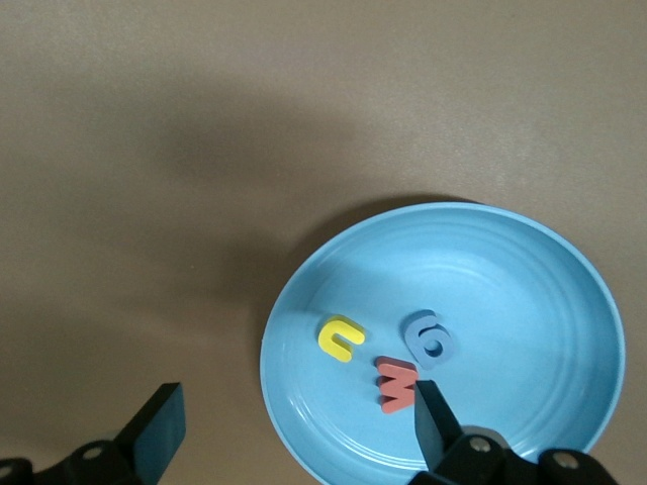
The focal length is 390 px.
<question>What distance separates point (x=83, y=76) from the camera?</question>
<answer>206 mm</answer>
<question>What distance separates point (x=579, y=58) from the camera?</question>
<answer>194 mm</answer>
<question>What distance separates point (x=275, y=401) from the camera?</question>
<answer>227 mm</answer>
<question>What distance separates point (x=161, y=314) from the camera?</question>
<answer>241 mm</answer>
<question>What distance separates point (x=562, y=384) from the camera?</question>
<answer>231 mm</answer>
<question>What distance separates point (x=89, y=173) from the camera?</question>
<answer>220 mm</answer>
